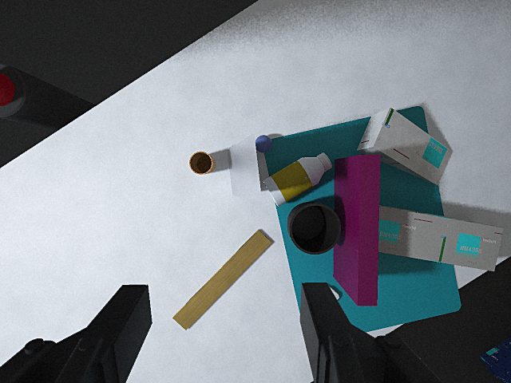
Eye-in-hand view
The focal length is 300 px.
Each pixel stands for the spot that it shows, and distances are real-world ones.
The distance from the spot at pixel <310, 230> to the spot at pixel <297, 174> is 114 mm.
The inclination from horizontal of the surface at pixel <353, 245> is 90 deg.
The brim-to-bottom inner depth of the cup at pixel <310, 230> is 70 mm.
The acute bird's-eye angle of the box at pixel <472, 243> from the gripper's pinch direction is 10 deg.
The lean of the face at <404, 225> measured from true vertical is 90 deg.
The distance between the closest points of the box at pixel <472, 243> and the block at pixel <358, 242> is 11 mm.
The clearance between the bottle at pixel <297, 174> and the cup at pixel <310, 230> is 14 mm.
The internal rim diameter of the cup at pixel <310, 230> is 73 mm.
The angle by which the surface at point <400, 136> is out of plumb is 66 deg.
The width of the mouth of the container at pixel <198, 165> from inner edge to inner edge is 34 mm.
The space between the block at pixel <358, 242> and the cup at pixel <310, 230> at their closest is 10 mm.
